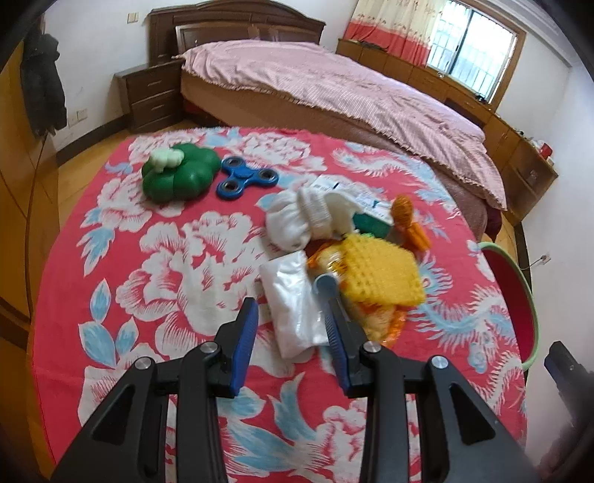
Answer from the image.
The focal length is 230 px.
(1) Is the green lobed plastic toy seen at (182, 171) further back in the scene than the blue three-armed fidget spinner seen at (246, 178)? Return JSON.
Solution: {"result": false}
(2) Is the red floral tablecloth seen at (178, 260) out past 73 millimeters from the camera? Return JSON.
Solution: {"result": true}
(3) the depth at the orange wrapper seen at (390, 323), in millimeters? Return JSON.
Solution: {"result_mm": 159}
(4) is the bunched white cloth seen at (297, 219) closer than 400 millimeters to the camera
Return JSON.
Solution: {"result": true}
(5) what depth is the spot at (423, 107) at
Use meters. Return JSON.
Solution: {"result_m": 1.056}
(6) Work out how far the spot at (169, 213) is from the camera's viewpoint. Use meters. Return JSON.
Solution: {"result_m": 0.203}
